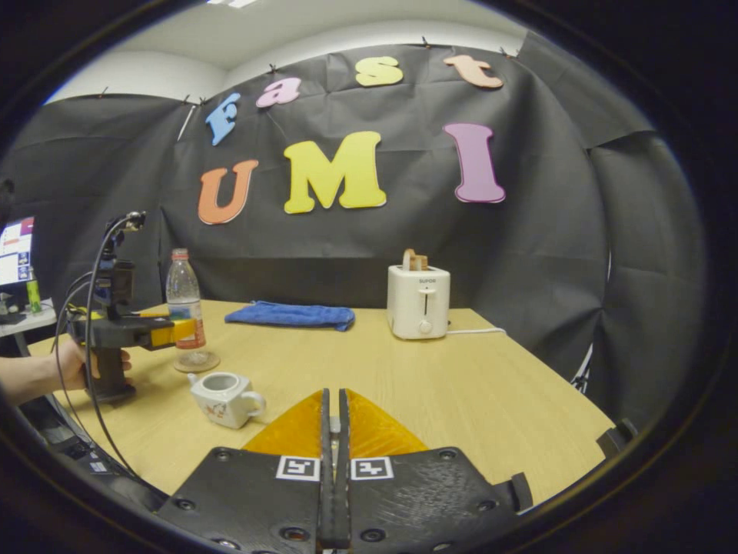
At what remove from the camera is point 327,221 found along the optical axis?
0.74 meters

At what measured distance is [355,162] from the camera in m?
0.70

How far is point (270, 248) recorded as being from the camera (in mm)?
781

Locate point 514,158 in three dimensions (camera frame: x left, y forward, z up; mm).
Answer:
(-456, 559, 405)

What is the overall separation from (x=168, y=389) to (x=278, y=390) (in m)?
0.18

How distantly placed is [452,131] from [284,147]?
1.979 ft

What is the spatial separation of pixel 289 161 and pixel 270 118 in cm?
32.9

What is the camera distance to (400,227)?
68.7 centimetres

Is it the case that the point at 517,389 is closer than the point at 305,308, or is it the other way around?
the point at 517,389

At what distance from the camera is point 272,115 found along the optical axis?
77.0 cm

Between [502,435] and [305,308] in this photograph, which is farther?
[305,308]

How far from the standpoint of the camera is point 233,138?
32.21 inches

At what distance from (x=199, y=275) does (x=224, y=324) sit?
0.45 m

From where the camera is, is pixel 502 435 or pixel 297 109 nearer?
pixel 502 435

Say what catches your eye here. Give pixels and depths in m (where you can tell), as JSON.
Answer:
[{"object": "blue cloth", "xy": [293, 314], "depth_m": 0.622}, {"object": "monitor", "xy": [8, 250]}, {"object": "white toaster", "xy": [418, 300], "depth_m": 0.488}, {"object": "wooden table", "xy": [458, 385], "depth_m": 0.314}, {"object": "coaster", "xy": [204, 363], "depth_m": 0.336}, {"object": "teapot", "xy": [224, 396], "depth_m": 0.191}]

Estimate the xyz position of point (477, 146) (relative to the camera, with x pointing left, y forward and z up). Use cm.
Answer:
(-33.5, 57.8, 43.6)

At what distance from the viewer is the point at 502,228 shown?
615 millimetres

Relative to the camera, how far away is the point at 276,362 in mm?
390
